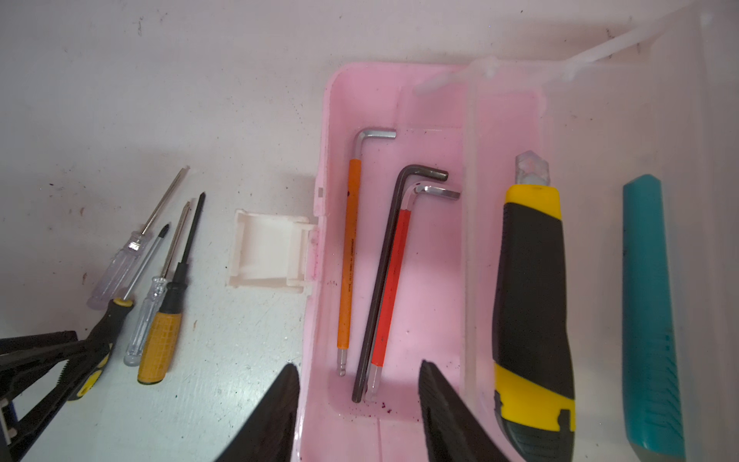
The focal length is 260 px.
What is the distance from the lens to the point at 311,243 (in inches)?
6.83

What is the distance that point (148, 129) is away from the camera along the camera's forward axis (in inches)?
10.69

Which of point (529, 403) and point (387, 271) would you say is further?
point (387, 271)

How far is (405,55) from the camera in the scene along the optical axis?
268 mm

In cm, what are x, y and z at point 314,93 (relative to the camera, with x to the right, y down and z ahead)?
(-4.2, -13.2, 26.7)

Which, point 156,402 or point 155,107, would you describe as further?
point 155,107

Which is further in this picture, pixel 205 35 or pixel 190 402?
pixel 205 35

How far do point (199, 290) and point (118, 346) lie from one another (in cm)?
9.0

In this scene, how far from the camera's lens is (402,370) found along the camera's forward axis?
0.740 ft

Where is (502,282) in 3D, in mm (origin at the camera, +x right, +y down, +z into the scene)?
(84, 28, 147)

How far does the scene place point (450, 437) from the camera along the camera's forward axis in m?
0.066

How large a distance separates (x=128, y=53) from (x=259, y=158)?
0.195m

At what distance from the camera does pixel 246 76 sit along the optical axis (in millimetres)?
274

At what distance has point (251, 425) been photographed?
2.59 inches

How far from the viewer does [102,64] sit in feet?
0.939

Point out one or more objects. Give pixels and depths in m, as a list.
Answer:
- teal cutter (649, 320): 0.140 m
- black-and-yellow utility knife (531, 299): 0.141 m
- black hex key (380, 288): 0.229 m
- tool kit (324, 168): 0.180 m
- white latch (270, 256): 0.178 m
- orange hex key (348, 256): 0.231 m

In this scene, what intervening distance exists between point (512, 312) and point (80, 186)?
1.313 ft

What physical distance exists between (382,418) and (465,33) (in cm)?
35.8
